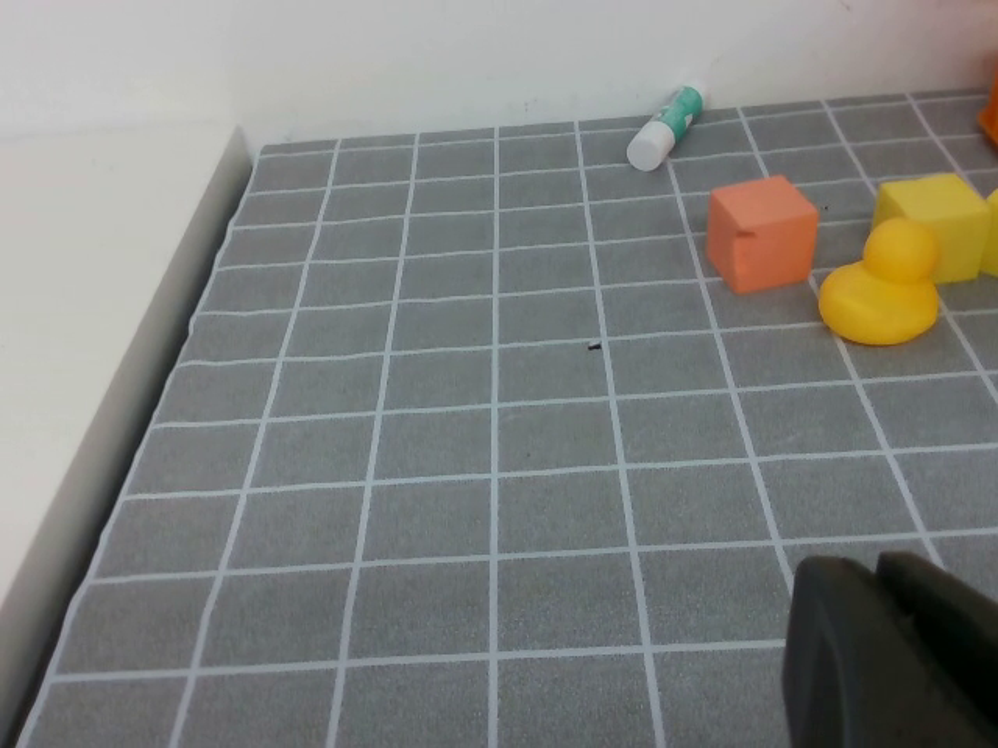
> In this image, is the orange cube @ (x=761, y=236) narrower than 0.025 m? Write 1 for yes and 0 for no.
0
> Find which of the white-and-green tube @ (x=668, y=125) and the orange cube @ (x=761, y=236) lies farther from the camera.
Between the white-and-green tube @ (x=668, y=125) and the orange cube @ (x=761, y=236), the more distant from the lens is the white-and-green tube.
